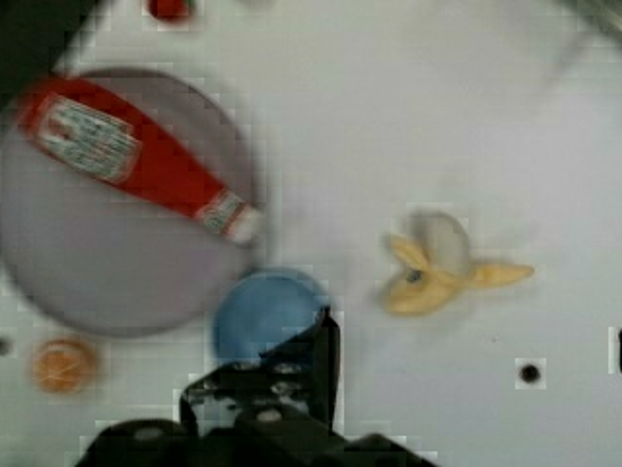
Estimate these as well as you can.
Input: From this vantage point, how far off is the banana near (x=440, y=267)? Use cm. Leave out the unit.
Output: 55.7
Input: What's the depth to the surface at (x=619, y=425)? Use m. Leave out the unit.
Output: 0.541
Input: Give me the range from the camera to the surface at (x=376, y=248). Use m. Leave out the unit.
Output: 0.572
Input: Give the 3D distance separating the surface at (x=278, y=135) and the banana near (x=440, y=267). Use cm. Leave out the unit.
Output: 20.2
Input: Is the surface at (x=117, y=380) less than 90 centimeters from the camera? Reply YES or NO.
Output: YES
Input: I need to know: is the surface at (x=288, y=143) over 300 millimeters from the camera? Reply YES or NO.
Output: YES
